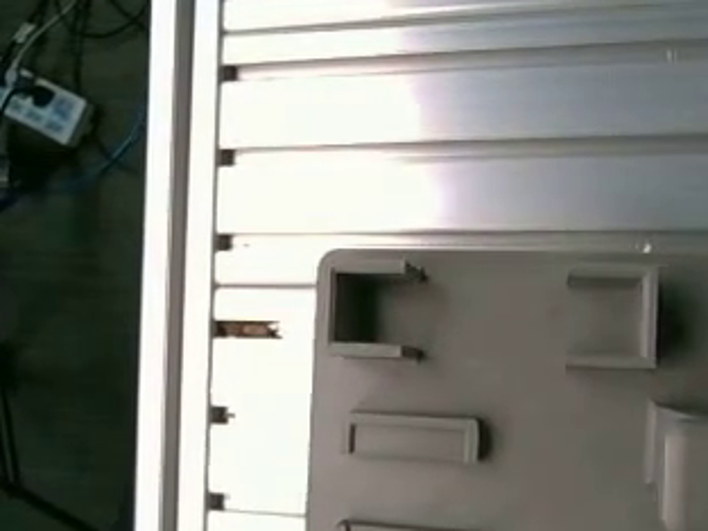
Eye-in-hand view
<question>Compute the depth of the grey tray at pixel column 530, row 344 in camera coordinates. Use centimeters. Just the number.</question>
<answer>36.5</answer>
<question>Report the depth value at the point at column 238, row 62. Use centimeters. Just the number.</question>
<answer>41.3</answer>
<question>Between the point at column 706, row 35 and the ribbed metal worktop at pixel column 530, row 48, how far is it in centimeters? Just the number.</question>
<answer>7.0</answer>
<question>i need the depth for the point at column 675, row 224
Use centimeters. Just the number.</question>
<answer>36.5</answer>
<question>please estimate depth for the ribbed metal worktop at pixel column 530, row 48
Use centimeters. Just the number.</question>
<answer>38.7</answer>
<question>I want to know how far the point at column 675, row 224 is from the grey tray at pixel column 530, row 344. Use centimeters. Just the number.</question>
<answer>7.6</answer>
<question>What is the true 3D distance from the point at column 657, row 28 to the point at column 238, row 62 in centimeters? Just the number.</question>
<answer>18.0</answer>
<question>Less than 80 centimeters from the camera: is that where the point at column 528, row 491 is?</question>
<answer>Yes</answer>
